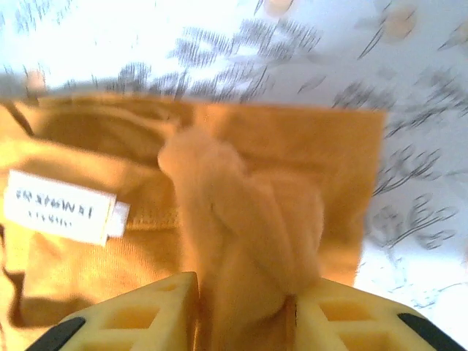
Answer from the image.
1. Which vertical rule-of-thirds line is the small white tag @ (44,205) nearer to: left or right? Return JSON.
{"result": "left"}
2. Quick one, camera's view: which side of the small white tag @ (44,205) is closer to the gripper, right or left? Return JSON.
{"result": "right"}
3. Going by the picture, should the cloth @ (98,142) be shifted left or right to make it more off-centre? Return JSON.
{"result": "left"}
